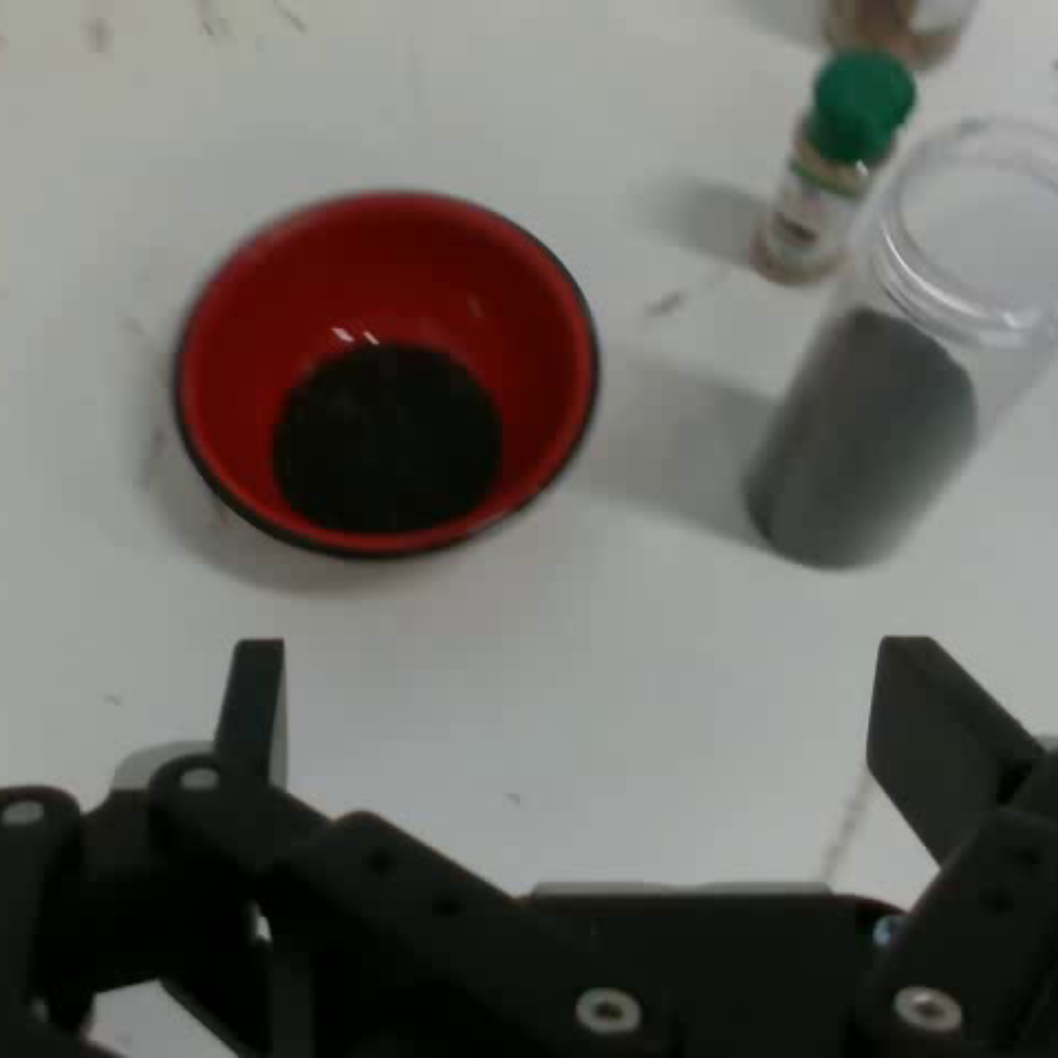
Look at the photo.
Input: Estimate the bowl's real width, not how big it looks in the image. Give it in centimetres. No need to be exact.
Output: 15 cm
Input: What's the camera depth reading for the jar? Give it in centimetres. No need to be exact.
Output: 38 cm
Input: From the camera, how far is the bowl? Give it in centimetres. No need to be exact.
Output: 53 cm
